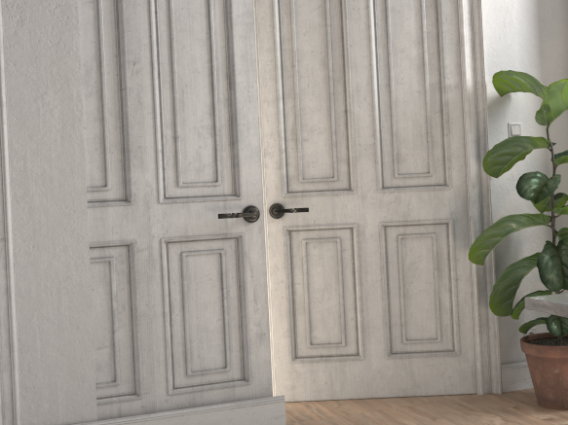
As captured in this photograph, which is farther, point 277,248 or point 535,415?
point 277,248

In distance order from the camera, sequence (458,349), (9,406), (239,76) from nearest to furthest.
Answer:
1. (9,406)
2. (239,76)
3. (458,349)

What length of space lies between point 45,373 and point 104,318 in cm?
33

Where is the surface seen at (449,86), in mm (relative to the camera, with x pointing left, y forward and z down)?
(-846, 4348, -648)

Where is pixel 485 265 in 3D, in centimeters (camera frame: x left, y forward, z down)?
(-103, 436, 27)

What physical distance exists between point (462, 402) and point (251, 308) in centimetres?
116

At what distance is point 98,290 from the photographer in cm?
386

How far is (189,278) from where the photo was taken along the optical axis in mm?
3978

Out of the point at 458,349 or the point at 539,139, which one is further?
the point at 458,349

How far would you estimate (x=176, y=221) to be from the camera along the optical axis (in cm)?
394

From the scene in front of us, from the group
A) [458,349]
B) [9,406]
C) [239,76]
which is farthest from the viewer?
[458,349]

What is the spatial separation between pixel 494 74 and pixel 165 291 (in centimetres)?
192

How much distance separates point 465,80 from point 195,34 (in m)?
1.38

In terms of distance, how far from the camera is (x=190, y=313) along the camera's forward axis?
398cm

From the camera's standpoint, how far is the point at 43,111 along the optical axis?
375 centimetres

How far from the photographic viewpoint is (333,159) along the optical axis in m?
4.43

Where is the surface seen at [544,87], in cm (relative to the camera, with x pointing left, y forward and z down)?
(-125, 405, -60)

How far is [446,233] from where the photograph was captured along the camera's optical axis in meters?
4.39

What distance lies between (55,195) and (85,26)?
2.47 ft

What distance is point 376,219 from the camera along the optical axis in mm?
4408

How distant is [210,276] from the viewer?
401 cm

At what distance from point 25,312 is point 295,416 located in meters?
1.34

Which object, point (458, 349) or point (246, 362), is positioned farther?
point (458, 349)
